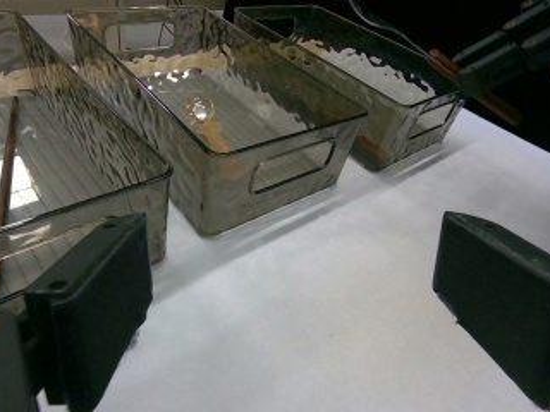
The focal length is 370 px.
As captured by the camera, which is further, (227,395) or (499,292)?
(227,395)

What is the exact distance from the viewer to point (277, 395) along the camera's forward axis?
201 millimetres

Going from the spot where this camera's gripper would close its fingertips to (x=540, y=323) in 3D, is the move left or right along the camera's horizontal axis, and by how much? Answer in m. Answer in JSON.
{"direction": "right", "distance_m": 0.043}

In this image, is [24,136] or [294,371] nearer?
[294,371]

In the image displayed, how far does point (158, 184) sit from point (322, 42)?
44.6cm

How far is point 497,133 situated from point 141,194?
50.2 cm

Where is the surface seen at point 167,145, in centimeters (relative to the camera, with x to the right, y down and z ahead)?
(-7.7, -4.4, 26.4)

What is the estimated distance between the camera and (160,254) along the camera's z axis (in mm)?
244

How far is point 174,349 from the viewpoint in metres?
0.208

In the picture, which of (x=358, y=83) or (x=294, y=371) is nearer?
(x=294, y=371)

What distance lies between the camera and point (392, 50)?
481 millimetres

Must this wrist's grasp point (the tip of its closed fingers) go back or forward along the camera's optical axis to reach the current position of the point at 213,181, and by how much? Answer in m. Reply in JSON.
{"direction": "forward", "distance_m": 0.121}

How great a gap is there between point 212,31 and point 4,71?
0.214m

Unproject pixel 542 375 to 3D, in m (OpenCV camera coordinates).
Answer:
(0.050, 0.032, 0.070)

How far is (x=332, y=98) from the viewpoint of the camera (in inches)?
12.92

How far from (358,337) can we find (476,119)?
1.421ft

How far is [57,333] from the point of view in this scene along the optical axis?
0.199 feet

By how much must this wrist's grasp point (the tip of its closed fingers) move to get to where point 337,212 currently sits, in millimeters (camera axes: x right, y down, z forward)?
(48, -2, 212)

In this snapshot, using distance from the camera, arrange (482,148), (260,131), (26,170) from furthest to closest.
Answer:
(482,148)
(260,131)
(26,170)

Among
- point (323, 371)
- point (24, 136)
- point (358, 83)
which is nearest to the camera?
point (323, 371)

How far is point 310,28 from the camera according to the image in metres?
0.564

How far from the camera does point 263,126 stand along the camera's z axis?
40.2 centimetres

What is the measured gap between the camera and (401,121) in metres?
0.342

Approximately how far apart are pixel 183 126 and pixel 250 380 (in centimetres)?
15.8

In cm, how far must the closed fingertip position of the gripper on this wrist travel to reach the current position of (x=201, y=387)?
12.8

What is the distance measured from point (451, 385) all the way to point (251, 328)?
12.5cm

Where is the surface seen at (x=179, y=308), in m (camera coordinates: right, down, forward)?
(-0.059, 0.063, 0.227)
